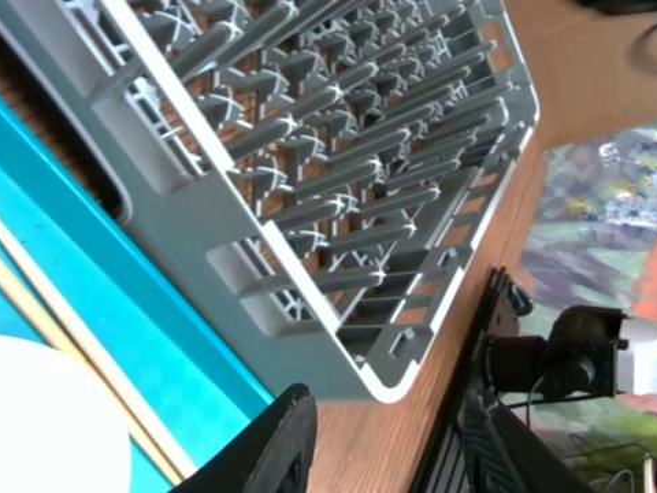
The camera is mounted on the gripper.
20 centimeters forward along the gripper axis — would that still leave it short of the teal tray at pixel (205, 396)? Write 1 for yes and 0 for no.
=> 0
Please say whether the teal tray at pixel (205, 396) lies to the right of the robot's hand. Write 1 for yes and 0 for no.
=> 0
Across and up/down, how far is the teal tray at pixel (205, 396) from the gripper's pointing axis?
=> 11.3 centimeters left; 12.9 centimeters down
